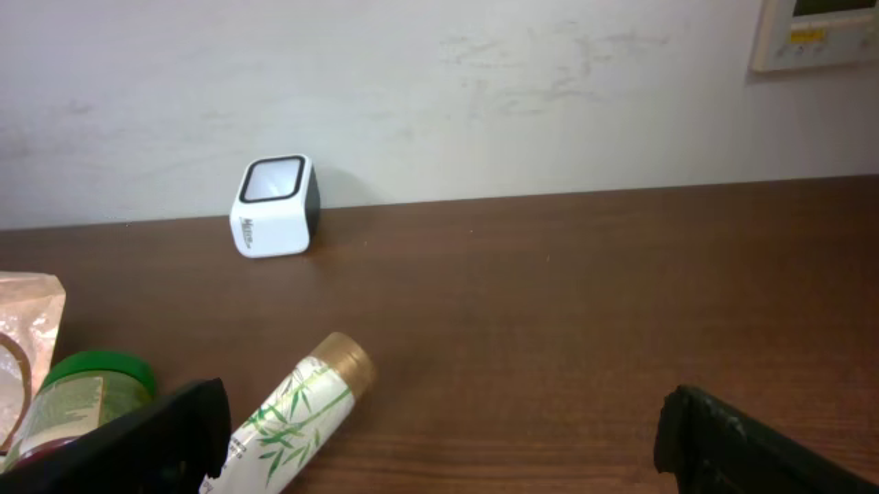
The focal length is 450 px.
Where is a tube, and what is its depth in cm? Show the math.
Position in the image: (291, 424)
Edges: (263, 403), (315, 452)
Size in pixels = sqrt((315 - 263)**2 + (452 - 403)**2) = 71 px
True size ~ 4.4 cm
Distance = focal length * true size / size in pixels = 450 * 4.4 / 71 = 27.9 cm
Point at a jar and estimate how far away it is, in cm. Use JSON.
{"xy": [99, 384], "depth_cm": 27.6}
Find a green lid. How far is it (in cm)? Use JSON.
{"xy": [87, 361], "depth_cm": 29.3}
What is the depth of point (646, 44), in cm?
52.5
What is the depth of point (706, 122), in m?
0.564
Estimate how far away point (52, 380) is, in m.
0.281
